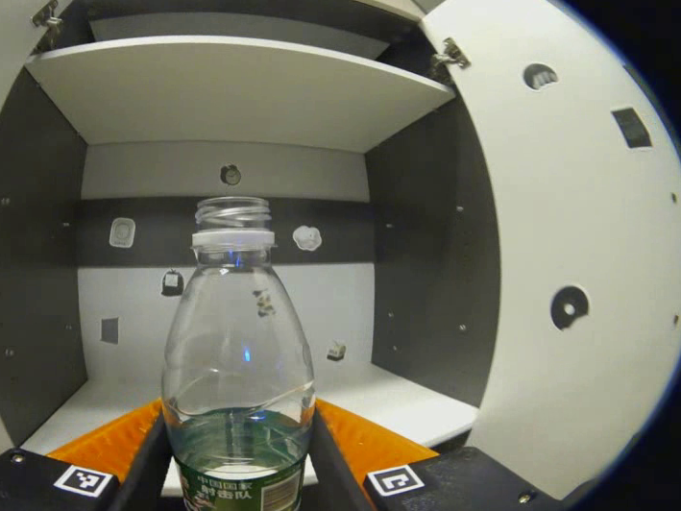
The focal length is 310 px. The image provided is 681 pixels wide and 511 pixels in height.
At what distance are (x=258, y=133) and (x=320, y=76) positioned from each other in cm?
17.8

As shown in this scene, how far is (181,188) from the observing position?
1.346 feet

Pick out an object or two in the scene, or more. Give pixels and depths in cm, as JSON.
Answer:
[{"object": "shelf", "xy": [395, 401], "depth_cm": 37.6}, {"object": "bottle", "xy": [238, 377], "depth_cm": 9.5}]

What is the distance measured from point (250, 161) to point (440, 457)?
1.625ft

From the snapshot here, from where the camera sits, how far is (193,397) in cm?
9.1

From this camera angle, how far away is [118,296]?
1.158ft

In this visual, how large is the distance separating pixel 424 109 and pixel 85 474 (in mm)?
510

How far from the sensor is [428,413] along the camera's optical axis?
327mm

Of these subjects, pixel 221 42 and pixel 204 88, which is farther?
pixel 204 88

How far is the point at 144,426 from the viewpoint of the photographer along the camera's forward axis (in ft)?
0.30

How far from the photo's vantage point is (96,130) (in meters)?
0.30

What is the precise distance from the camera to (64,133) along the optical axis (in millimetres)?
248

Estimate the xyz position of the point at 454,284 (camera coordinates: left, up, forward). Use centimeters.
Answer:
(-15.3, -4.0, 38.5)

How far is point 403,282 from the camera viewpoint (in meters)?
0.49

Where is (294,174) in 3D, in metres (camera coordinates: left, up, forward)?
(0.072, 0.157, 0.503)

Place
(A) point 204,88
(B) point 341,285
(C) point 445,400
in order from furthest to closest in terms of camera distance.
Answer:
(B) point 341,285 > (C) point 445,400 > (A) point 204,88

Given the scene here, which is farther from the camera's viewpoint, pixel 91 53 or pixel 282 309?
pixel 91 53

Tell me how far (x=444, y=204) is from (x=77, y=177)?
1.726ft
